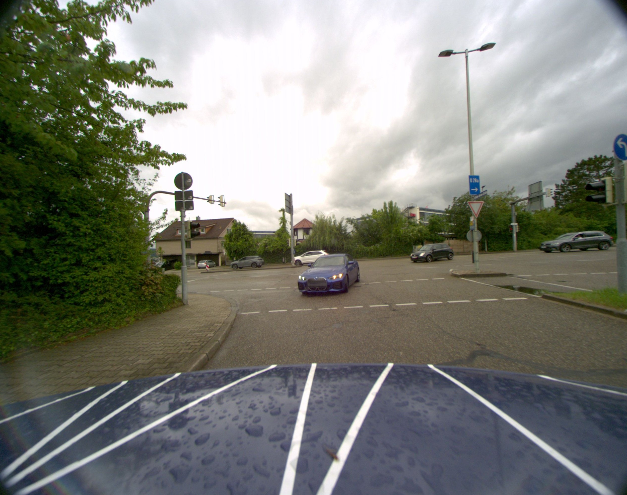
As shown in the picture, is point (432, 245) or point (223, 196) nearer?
point (223, 196)

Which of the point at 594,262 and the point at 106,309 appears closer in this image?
the point at 106,309

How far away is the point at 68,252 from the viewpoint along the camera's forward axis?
408 cm

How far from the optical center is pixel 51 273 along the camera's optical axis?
4.04m

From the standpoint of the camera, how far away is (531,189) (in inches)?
1009

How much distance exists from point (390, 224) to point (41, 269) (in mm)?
32363

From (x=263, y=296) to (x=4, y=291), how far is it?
6.72 metres

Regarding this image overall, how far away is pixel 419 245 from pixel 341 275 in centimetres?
2637

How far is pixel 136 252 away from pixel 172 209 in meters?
2.51

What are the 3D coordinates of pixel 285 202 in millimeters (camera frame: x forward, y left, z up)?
(23235, 2819, 4595)

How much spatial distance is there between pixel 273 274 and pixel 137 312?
42.6ft

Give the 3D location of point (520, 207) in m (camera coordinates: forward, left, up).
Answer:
(31.07, -28.48, 5.45)

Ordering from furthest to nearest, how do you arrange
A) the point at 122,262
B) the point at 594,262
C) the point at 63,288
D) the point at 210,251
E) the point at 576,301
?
the point at 210,251
the point at 594,262
the point at 576,301
the point at 122,262
the point at 63,288

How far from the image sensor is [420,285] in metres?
9.73

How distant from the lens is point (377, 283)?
11121 millimetres

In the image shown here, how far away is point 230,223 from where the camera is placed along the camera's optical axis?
47.6 meters

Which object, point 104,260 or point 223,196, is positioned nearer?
point 104,260

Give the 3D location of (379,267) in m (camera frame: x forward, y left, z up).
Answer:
(18.83, -5.46, -1.68)

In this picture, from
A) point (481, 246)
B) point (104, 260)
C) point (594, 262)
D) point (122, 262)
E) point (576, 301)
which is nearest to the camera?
point (104, 260)

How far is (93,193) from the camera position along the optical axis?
475 cm

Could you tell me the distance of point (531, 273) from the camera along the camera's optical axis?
11.1 m

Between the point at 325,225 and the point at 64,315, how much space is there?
31148mm

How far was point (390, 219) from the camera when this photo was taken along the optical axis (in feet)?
104
